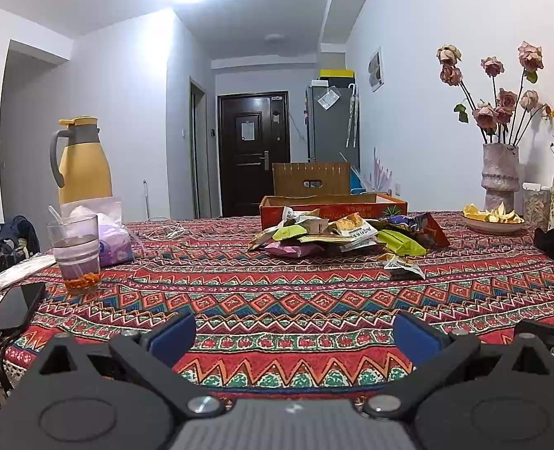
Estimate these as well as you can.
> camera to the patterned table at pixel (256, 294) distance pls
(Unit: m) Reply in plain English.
In camera coordinates, the patterned table at pixel (256, 294) has a depth of 0.4 meters.
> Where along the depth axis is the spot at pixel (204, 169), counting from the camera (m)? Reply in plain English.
The camera is separated from the spot at pixel (204, 169) by 4.4 meters.
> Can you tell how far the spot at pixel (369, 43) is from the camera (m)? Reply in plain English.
The spot at pixel (369, 43) is at a depth of 2.4 meters.
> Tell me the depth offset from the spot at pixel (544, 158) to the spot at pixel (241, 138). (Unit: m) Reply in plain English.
The additional distance from the camera to the spot at pixel (241, 138), beyond the spot at pixel (544, 158), is 4.3 meters.
